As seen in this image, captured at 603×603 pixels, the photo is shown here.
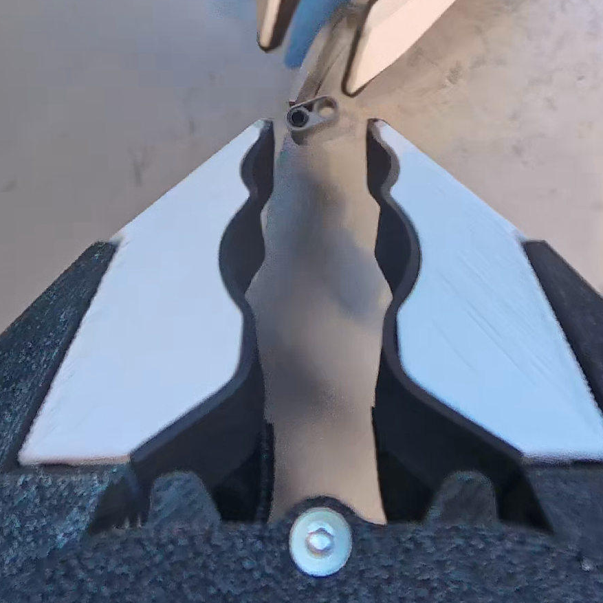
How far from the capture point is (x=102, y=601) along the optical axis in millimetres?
55

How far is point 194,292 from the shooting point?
0.086m

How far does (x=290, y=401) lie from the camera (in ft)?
0.561

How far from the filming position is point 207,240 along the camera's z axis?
9.5 centimetres

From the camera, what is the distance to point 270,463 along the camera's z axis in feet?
0.560

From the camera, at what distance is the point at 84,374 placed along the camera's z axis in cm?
7.7

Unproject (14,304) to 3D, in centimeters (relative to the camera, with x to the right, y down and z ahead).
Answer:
(-8.8, -0.2, 18.0)

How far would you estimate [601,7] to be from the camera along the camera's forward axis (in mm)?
156

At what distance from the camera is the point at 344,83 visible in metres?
0.146

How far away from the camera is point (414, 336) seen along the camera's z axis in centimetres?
7.9
